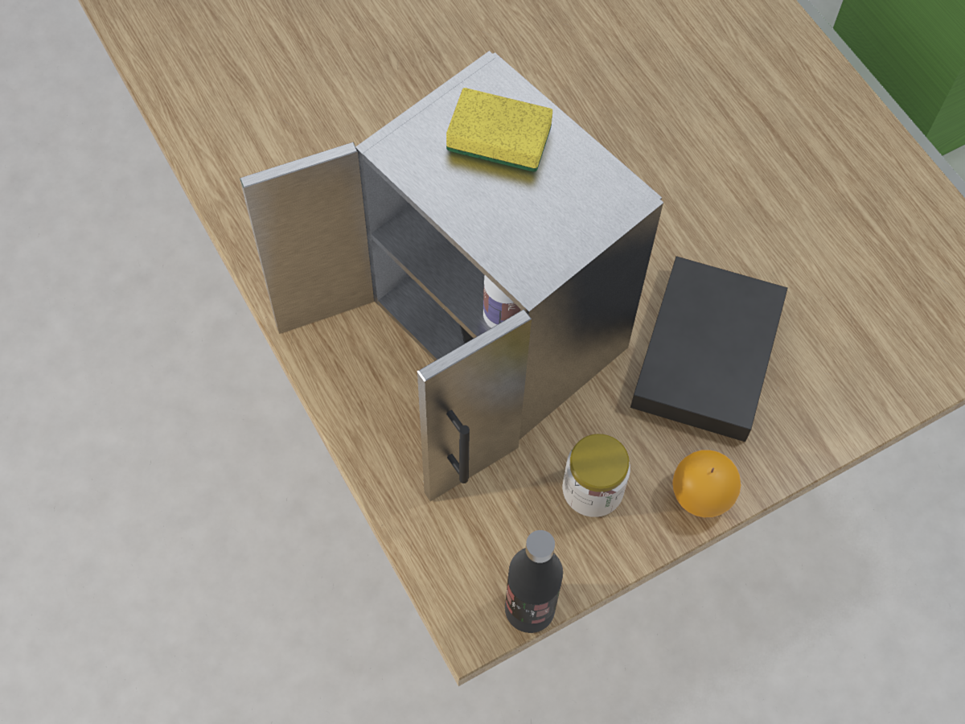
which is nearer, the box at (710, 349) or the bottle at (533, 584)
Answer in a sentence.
From the camera's viewpoint, the closer of the box at (710, 349) and the bottle at (533, 584) is the bottle.

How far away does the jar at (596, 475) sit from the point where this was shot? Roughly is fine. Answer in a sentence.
Along the camera's viewing axis, the jar at (596, 475) is 1.6 m out.

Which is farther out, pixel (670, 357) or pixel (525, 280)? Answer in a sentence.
Between pixel (670, 357) and pixel (525, 280), the object deeper in the scene is pixel (670, 357).

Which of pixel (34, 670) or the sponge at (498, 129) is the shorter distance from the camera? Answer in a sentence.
Comparing how far pixel (34, 670) and the sponge at (498, 129) are from the camera, the nearer is the sponge at (498, 129).

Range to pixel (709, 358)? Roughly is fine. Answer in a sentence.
In camera coordinates, pixel (709, 358) has a depth of 1.7 m.

